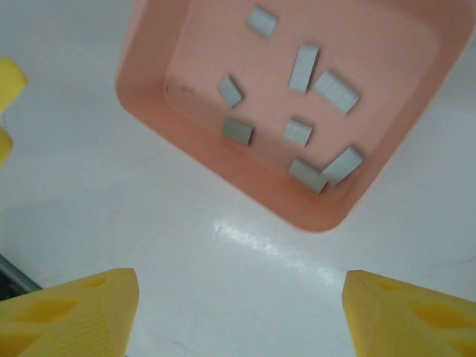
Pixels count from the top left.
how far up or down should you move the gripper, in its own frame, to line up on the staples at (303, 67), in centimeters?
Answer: up 5.2
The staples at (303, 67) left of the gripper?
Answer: no
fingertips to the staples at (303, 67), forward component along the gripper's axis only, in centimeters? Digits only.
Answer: 12.7
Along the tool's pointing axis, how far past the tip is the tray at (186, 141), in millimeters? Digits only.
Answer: 127
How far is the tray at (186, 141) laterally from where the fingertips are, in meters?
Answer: left 0.038
